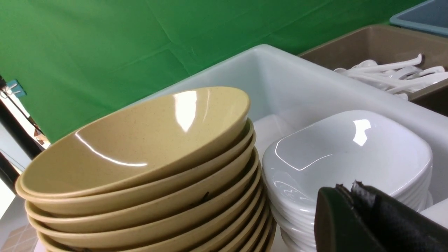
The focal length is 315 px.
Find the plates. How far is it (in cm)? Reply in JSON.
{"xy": [350, 154], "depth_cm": 30.2}
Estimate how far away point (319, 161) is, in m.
0.304
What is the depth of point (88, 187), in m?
0.329
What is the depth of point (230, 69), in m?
0.625
